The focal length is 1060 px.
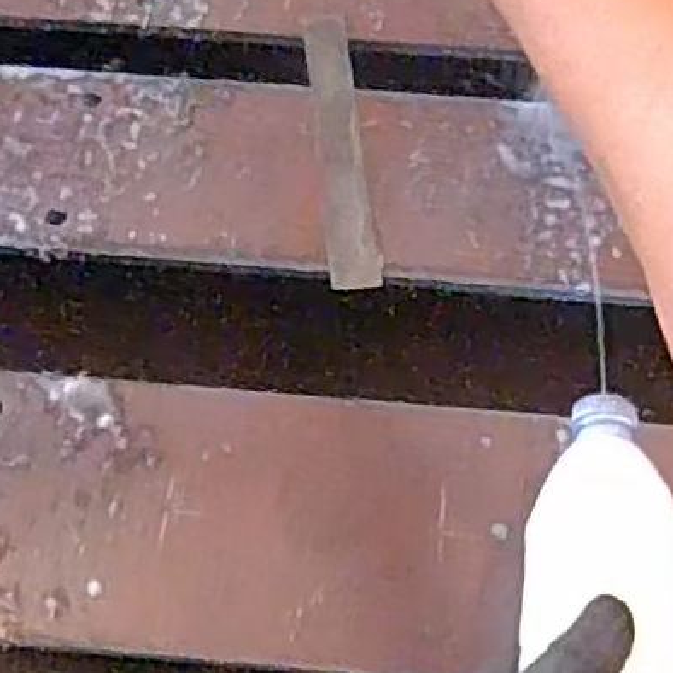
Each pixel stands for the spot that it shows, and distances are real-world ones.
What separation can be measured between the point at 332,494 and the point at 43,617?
164 mm

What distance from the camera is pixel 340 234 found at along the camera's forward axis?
0.68m

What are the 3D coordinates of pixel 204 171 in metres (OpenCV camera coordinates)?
(-0.088, -0.110, 0.701)

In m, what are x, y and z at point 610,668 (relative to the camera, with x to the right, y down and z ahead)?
(0.109, 0.131, 0.433)

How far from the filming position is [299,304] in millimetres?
661

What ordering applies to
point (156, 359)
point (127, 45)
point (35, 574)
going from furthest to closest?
point (127, 45) > point (156, 359) > point (35, 574)

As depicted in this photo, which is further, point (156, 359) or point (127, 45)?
point (127, 45)

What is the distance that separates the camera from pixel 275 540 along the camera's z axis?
59.6cm

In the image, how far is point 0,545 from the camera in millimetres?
590

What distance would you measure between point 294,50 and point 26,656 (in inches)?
16.98

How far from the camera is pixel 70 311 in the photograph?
65.1cm

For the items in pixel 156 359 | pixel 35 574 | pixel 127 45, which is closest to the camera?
pixel 35 574

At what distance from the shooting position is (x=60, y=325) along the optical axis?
2.127 ft

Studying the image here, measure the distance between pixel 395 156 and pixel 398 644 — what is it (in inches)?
12.23

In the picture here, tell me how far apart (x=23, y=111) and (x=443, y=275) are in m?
0.31

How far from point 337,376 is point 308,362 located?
0.02m

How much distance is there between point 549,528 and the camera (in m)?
0.50

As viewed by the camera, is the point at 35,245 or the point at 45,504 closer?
the point at 45,504

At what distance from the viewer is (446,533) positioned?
0.59m

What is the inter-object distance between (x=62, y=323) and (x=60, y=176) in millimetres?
112

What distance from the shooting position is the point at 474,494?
59.7 centimetres

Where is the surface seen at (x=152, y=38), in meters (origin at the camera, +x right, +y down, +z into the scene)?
(-0.135, -0.219, 0.767)

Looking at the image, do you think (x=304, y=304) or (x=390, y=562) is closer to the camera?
(x=390, y=562)
